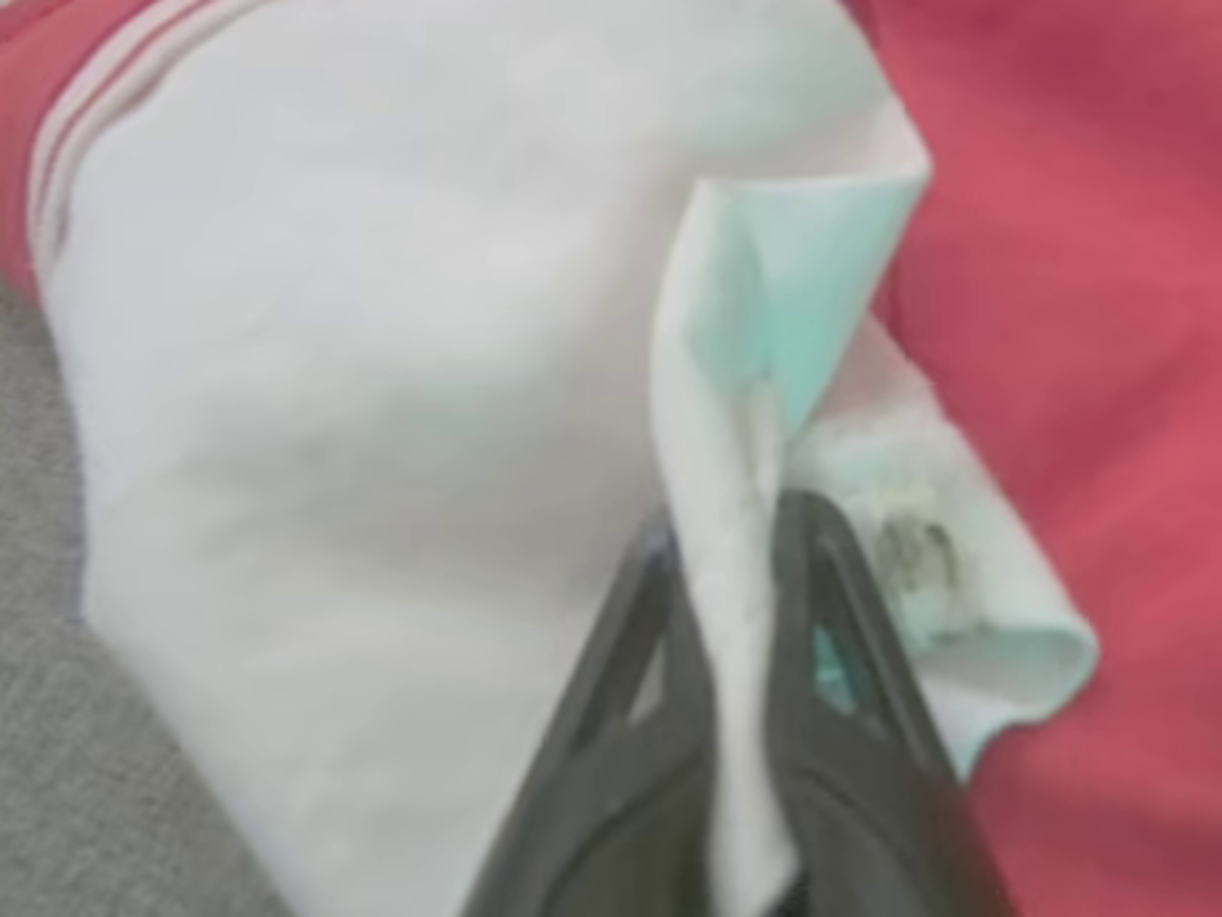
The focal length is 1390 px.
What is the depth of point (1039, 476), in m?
0.11
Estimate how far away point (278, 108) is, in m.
0.12
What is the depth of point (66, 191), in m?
0.12
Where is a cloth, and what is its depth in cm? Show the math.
Pixel: (479, 151)
Edges: (86, 502), (883, 85)
Size in the image = √((883 - 86)² + (502 - 85)²) = 899 px
Real size ≈ 6.7 cm
Distance from the camera = focal length × real size / size in the image = 1390 × 6.7 / 899 = 10.4 cm
